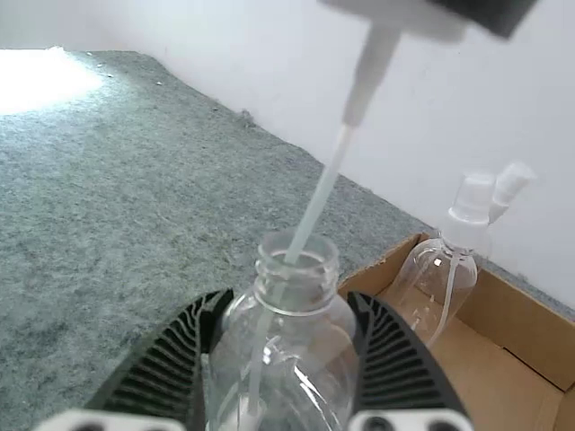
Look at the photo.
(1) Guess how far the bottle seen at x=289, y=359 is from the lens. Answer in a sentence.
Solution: The estimated depth of the bottle seen at x=289, y=359 from the camera is 10.6 cm.
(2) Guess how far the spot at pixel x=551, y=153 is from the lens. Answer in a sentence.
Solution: The estimated depth of the spot at pixel x=551, y=153 from the camera is 40.5 cm.
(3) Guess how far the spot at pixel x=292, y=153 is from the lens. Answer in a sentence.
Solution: The estimated depth of the spot at pixel x=292, y=153 from the camera is 55.4 cm.
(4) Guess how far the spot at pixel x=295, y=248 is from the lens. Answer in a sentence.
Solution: The estimated depth of the spot at pixel x=295, y=248 from the camera is 10.8 cm.
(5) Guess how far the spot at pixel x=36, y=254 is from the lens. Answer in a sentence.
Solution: The estimated depth of the spot at pixel x=36, y=254 from the camera is 28.2 cm.
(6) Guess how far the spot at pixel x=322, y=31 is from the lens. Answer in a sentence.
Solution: The estimated depth of the spot at pixel x=322, y=31 from the camera is 50.4 cm.
